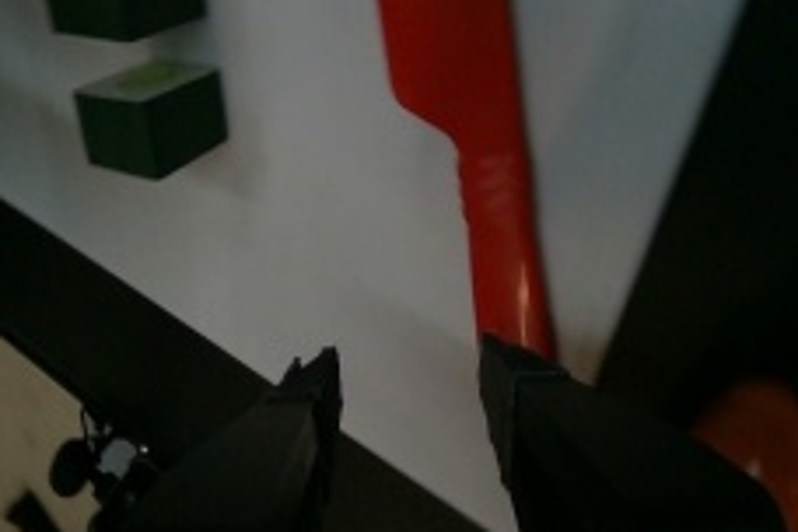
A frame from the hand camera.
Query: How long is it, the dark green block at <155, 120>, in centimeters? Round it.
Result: 5 centimeters
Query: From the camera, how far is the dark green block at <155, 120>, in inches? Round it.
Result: 7 inches
